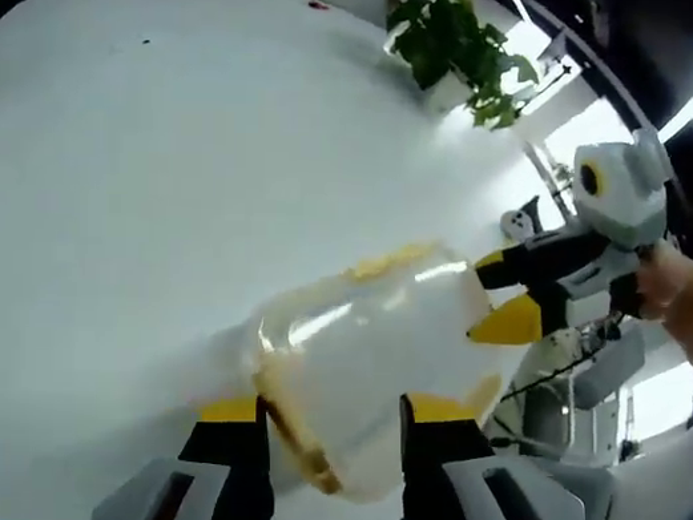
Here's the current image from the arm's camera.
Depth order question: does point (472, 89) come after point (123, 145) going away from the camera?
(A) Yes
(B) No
(A) Yes
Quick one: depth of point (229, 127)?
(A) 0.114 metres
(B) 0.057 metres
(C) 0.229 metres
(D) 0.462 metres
(C) 0.229 metres
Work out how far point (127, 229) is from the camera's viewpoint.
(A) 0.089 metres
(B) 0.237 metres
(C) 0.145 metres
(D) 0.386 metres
(C) 0.145 metres
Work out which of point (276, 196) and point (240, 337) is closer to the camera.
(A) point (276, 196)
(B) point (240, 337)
(B) point (240, 337)
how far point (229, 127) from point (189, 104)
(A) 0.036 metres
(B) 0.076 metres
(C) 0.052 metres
(C) 0.052 metres
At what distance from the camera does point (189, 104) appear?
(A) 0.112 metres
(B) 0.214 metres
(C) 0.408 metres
(B) 0.214 metres
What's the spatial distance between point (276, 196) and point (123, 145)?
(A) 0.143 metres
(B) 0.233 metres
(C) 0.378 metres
(A) 0.143 metres
